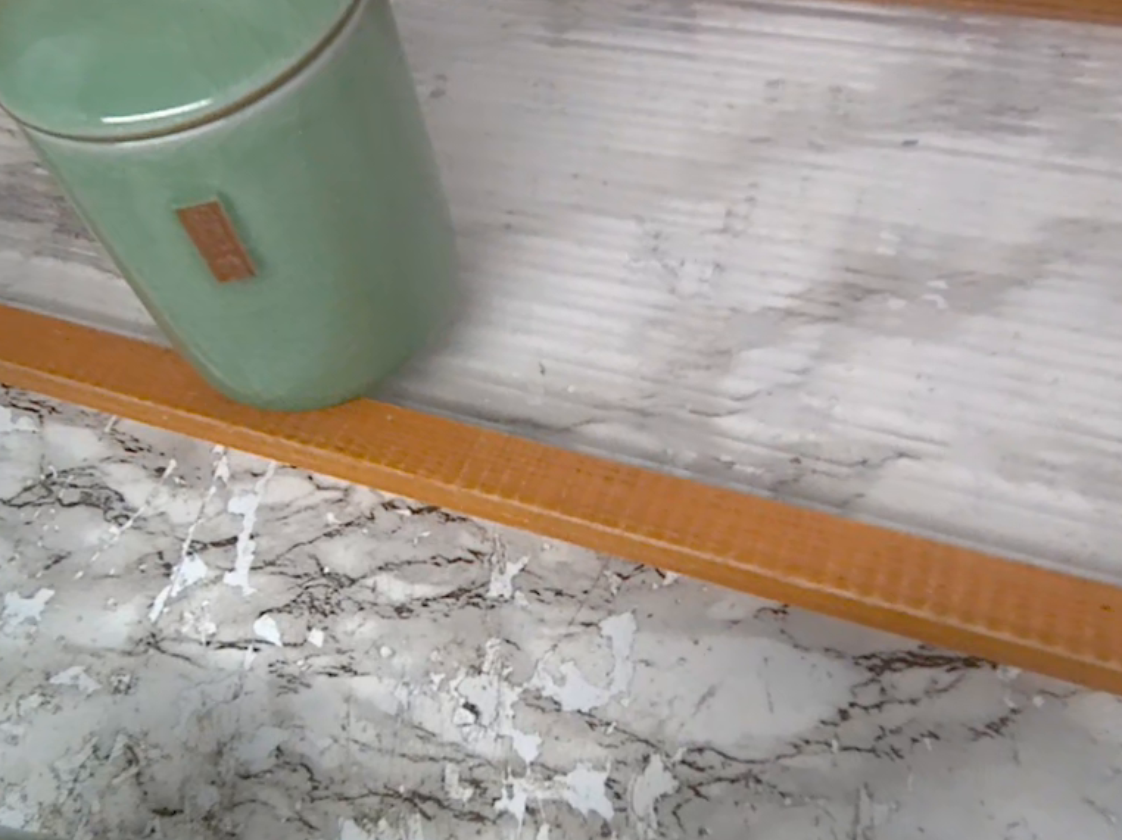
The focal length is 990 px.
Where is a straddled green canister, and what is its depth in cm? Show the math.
Location: (190, 50)
Edge pixels: (90, 230), (392, 17)
Size in pixels = √((392 - 90)² + (230 - 17)²) = 370 px
Real size ≈ 7.1 cm
Depth = focal length · real size / size in pixels = 990 · 7.1 / 370 = 19.0 cm
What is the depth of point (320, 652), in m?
0.250
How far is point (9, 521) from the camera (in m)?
0.282
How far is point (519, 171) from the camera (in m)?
0.293
